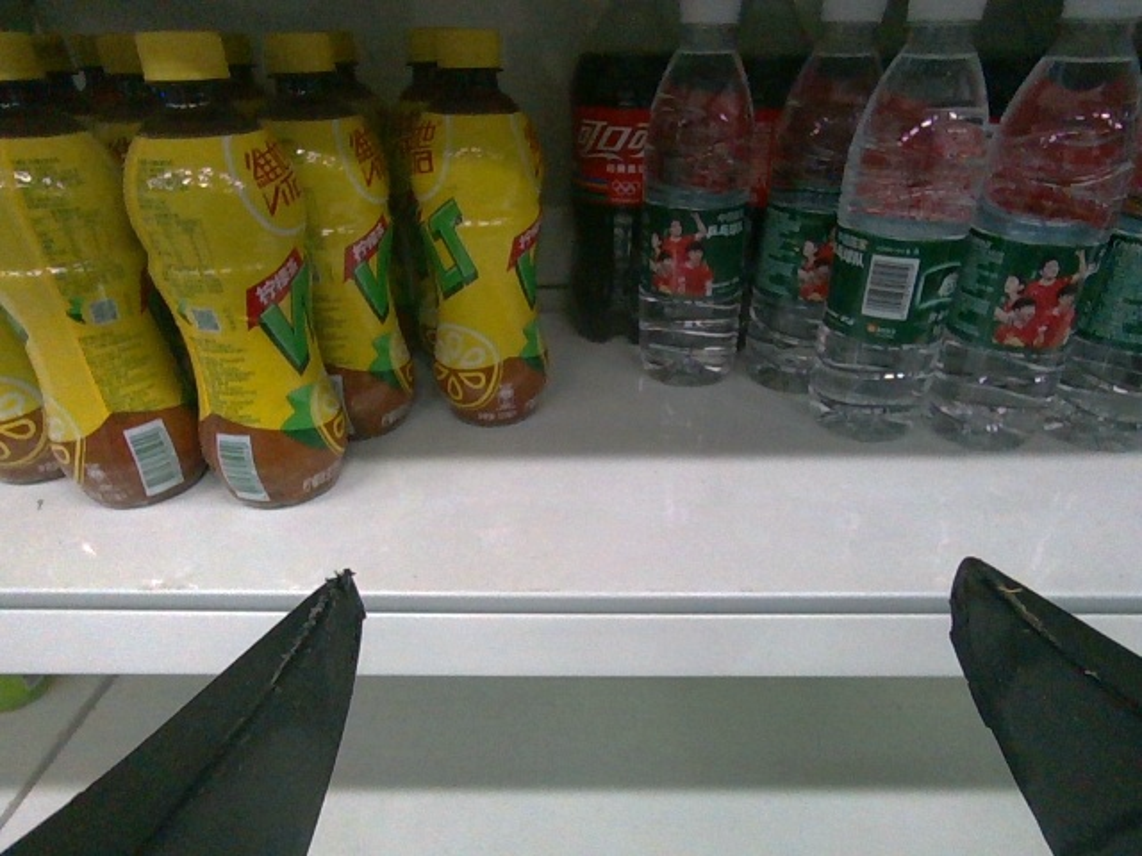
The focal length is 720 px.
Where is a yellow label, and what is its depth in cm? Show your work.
Location: (216, 205)
Edges: (205, 138), (251, 427)
Span in pixels = sqrt((251 - 205)^2 + (427 - 138)^2) = 293 px
True span: about 12.0 cm
Distance from the camera = focal length * true span / span in pixels = 720 * 12.0 / 293 = 29.5 cm
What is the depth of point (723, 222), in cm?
41.2
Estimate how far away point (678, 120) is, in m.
0.393
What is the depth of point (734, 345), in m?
0.469
